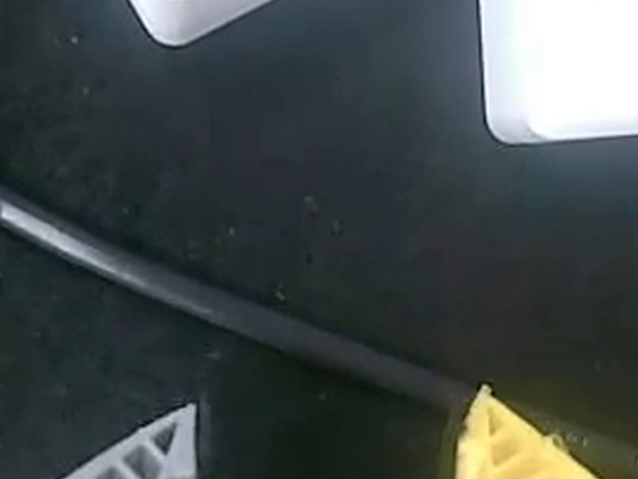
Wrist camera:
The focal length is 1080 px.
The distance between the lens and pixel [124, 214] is 5.6 in.
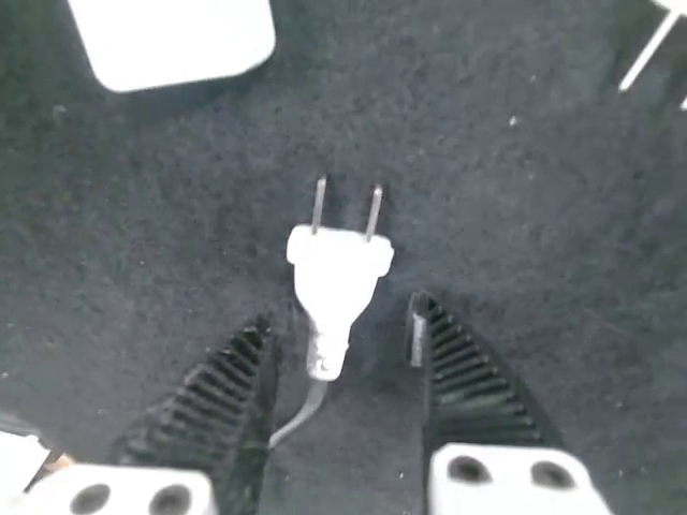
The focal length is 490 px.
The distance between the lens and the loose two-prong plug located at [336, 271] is 4.5 in.
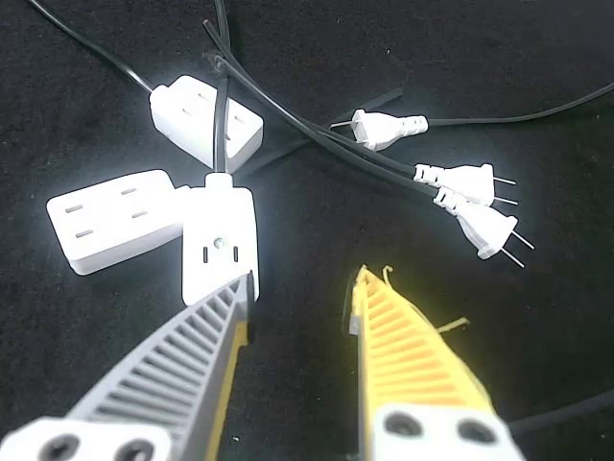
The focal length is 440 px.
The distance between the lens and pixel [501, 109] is 10.0 in.
